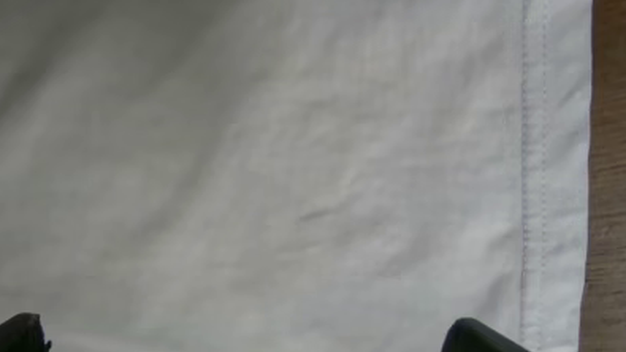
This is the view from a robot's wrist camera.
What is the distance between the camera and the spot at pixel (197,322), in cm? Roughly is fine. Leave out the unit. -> 24
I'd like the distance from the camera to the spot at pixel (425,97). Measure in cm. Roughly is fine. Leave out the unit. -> 19
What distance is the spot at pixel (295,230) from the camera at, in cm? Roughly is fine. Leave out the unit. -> 21
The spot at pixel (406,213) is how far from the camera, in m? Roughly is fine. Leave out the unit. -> 0.20
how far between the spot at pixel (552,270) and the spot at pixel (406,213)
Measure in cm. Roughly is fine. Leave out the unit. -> 5
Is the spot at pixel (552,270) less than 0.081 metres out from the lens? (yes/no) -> no
